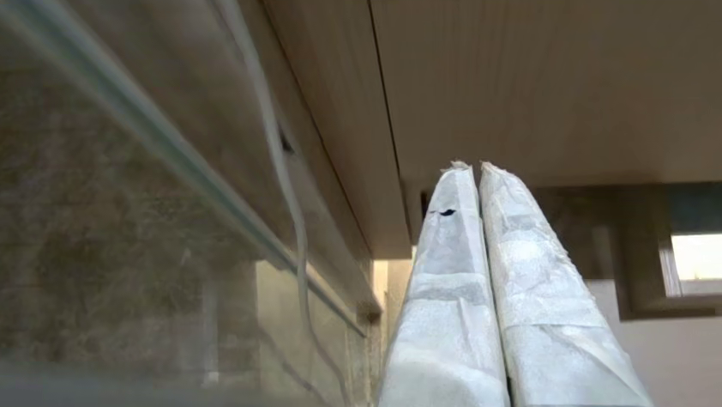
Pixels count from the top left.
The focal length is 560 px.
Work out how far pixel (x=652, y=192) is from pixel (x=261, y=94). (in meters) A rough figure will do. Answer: I get 0.49 m.
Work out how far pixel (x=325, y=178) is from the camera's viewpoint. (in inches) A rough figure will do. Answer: 17 in.
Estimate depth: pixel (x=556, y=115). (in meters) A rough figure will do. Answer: Close to 0.38 m.
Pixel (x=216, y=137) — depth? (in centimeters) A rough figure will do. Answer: 31 cm or so.
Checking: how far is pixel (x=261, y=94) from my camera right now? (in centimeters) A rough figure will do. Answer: Approximately 26 cm.
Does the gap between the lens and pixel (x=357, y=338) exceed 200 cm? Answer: No
